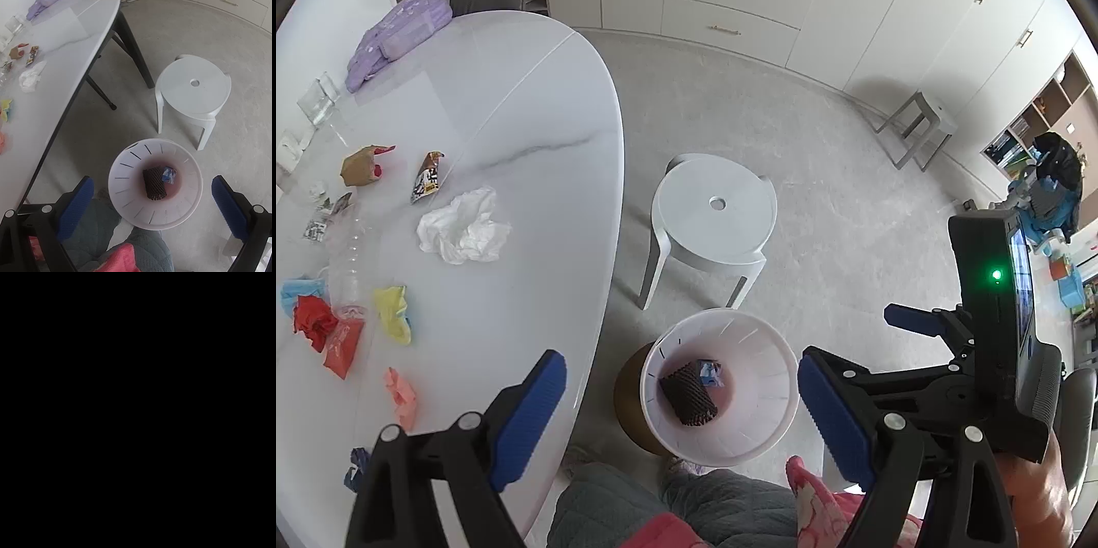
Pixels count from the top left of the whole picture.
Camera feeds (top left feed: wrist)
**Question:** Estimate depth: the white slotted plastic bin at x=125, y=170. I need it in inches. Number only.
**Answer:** 18.4

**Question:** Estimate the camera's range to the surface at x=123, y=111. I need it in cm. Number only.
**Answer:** 102.9

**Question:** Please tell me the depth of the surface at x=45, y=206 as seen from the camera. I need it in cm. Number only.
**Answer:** 6.8

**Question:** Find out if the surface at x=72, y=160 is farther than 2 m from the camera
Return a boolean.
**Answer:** false

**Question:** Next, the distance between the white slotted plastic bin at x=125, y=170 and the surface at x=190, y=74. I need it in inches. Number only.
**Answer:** 16.4

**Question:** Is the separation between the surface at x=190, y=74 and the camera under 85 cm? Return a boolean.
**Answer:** true

